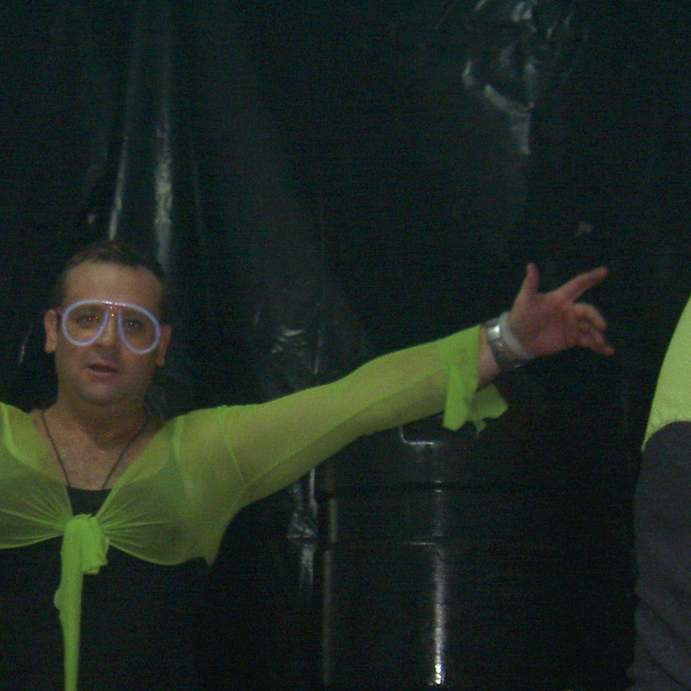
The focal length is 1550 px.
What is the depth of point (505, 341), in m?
2.168
